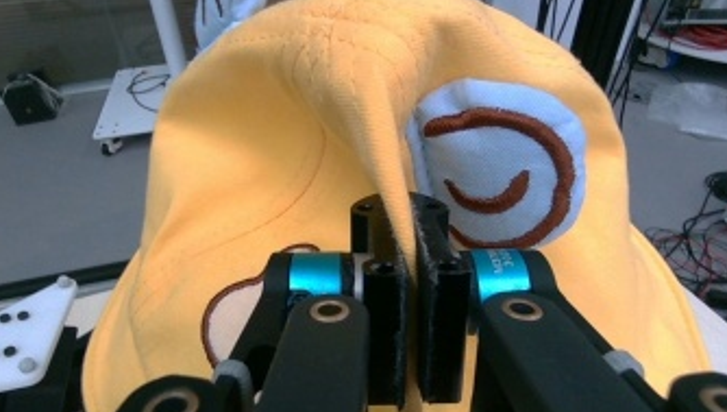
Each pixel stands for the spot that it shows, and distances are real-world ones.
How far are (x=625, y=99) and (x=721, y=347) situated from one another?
7.404 feet

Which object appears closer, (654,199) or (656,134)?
(654,199)

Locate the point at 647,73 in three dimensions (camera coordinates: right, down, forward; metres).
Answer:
(1.511, -0.708, 2.569)

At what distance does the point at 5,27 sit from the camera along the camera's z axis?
77.95 inches

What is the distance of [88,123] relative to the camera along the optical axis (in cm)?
222.9

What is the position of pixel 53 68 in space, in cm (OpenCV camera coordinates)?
(-144.4, -63.8, 213.6)

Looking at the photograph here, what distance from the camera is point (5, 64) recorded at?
6.802 feet

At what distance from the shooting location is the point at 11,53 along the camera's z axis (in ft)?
6.728

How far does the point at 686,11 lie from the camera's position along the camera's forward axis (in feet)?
8.424

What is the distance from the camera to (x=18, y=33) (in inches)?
79.08

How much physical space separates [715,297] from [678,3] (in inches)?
76.54

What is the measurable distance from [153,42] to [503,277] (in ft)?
8.026

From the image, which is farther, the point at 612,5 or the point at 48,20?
the point at 48,20

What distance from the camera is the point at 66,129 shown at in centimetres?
219.2

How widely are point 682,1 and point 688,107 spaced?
2.528ft

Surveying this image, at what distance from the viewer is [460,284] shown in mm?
81

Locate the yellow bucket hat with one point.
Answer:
[321, 153]

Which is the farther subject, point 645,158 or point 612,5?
point 645,158
